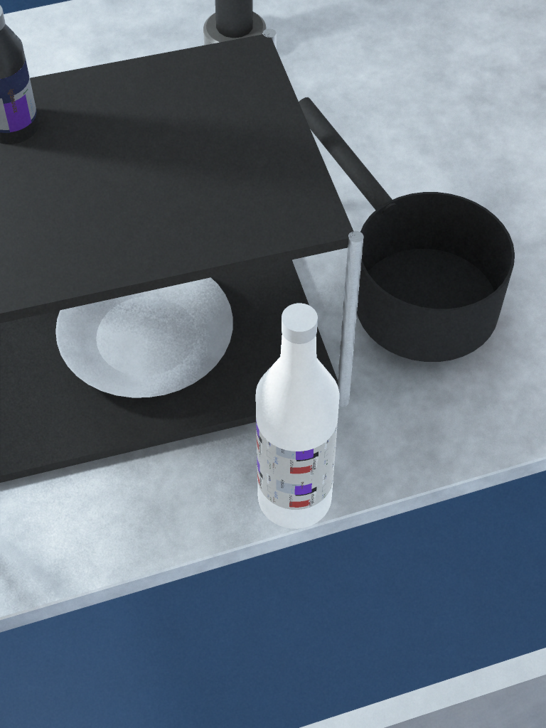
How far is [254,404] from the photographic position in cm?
132.2

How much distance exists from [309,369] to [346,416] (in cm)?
27.1

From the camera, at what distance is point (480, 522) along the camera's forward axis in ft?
6.822

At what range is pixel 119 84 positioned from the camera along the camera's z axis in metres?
1.238

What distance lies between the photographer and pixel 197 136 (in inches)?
47.05

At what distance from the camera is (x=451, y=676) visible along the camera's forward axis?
1923 mm

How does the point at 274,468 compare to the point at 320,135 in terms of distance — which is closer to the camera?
the point at 274,468

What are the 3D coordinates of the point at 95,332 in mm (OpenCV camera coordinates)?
(-197, -35, 1372)

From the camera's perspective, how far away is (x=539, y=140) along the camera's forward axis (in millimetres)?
1570

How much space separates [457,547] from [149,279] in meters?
1.113

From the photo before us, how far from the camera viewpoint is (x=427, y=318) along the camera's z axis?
130.4 cm

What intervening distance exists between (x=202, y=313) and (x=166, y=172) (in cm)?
24.9

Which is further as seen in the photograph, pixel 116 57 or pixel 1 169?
pixel 116 57

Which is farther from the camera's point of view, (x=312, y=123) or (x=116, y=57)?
(x=116, y=57)

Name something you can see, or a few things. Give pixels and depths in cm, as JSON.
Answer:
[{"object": "pot", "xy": [424, 263], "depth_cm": 144.7}, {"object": "plate", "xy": [147, 339], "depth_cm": 136.7}]

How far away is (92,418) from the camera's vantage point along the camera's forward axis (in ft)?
4.304

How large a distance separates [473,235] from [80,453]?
0.508 metres

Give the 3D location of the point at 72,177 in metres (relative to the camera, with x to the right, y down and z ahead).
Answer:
(-0.189, -0.176, 1.163)
